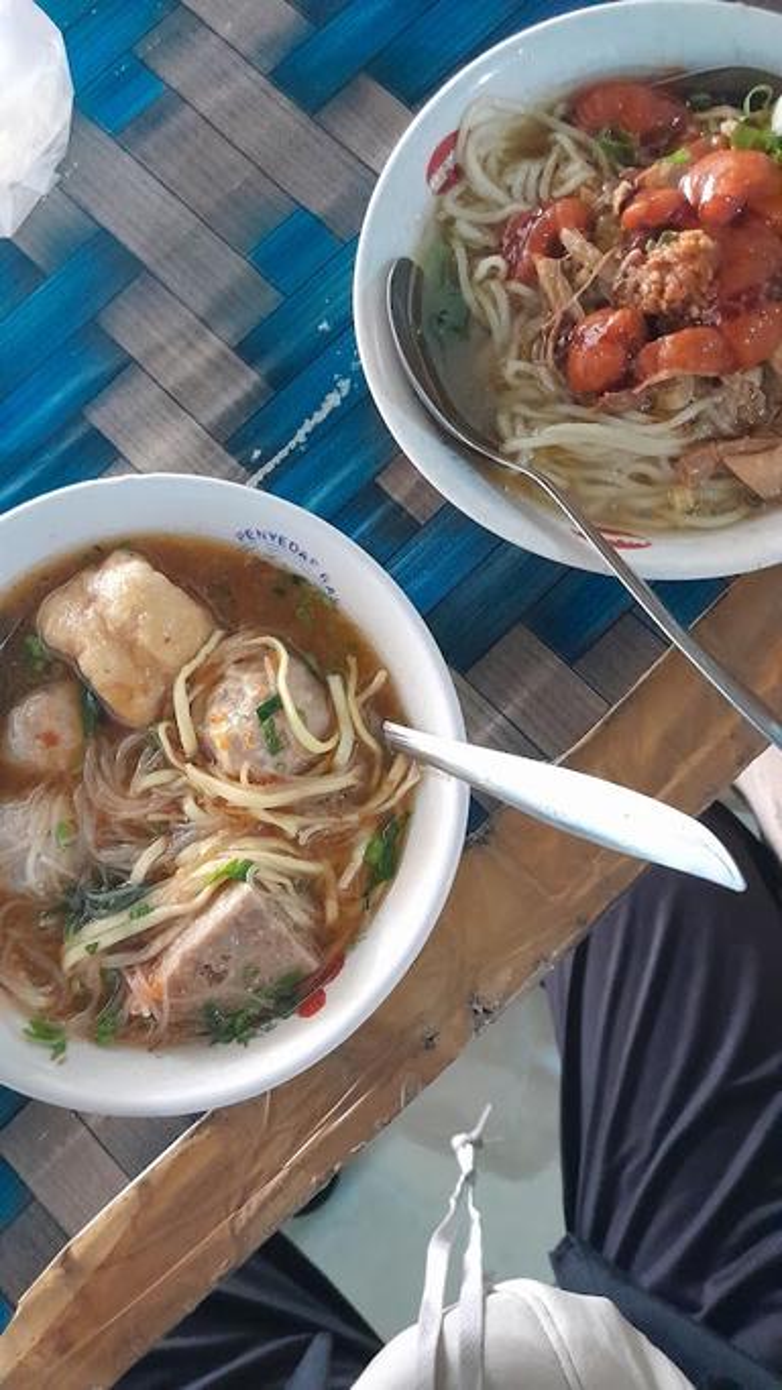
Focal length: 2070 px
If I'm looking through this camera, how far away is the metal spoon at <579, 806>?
563 millimetres

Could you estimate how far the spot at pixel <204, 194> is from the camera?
685 millimetres

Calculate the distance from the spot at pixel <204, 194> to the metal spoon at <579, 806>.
257 millimetres

